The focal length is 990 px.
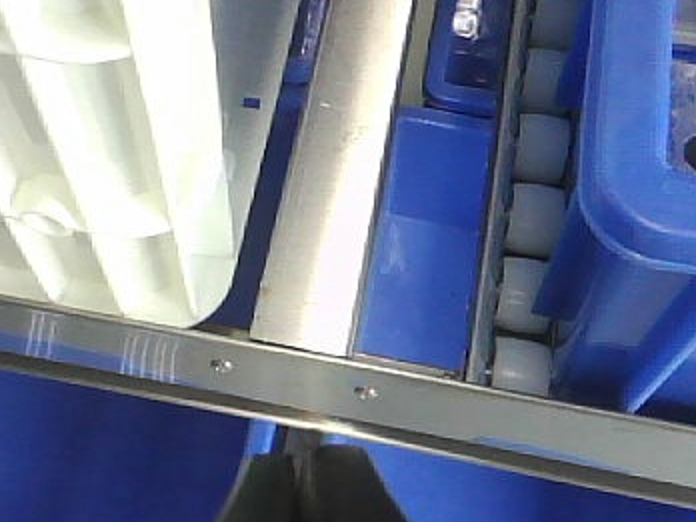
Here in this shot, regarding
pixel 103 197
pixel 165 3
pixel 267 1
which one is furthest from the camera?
pixel 267 1

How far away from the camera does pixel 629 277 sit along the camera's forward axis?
28.1 cm

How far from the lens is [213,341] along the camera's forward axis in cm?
36.2

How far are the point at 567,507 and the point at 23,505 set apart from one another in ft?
1.588

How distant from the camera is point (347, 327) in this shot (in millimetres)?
364

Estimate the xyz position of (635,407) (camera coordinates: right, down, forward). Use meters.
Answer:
(0.102, 0.052, 0.358)

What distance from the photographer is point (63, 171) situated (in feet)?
0.897

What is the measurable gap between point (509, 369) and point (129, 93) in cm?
19.1

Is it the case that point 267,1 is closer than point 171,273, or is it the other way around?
point 171,273

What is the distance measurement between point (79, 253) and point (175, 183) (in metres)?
0.065

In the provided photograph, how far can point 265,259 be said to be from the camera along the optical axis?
38.6 centimetres

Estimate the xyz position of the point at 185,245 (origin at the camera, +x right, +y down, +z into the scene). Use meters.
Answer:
(-0.054, -0.005, 0.325)

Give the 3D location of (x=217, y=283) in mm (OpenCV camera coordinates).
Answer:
(-49, 9, 368)

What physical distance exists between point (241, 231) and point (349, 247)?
4.6 cm

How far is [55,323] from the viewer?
0.360m

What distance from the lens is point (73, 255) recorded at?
33.7cm

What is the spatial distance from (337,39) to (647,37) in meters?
0.188

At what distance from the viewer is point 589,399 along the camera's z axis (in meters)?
0.379

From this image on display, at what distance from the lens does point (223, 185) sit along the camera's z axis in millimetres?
315

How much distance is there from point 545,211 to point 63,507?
25.58 inches

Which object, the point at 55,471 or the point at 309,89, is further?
the point at 55,471

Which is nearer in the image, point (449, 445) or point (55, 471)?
point (449, 445)

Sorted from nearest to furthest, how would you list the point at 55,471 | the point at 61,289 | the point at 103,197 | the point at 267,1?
the point at 103,197
the point at 61,289
the point at 267,1
the point at 55,471
